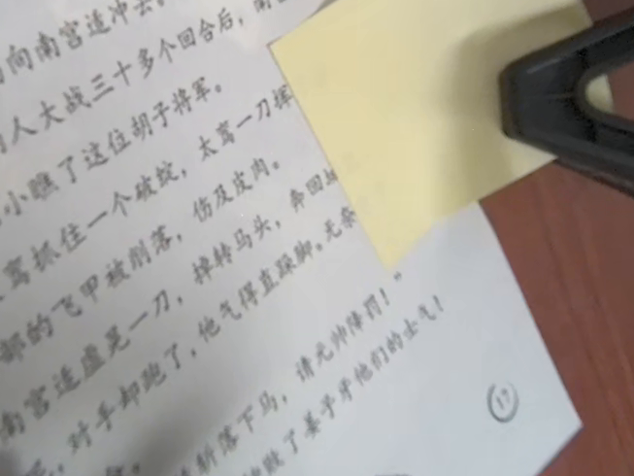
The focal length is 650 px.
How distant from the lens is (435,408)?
170 mm

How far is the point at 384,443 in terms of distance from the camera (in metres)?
0.158

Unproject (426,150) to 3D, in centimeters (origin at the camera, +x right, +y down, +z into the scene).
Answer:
(2.4, -2.0, 15.5)

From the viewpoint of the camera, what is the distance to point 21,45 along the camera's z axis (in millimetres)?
93

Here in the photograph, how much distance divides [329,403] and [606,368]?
0.128 metres

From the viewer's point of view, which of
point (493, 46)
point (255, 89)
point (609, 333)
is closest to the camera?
point (255, 89)

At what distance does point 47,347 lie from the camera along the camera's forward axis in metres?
0.100

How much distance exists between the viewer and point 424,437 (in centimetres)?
16.8

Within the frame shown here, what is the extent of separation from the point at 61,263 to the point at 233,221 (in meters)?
0.034

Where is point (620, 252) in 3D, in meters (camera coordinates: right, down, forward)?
(0.100, 0.002, 0.242)

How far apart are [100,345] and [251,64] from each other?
2.21 inches

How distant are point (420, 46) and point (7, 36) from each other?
0.091m

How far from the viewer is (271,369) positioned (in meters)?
0.133

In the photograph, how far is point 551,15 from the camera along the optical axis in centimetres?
15.8

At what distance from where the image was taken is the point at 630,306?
0.249 metres

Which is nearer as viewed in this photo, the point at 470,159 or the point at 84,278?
the point at 84,278

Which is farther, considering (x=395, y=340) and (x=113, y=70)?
(x=395, y=340)
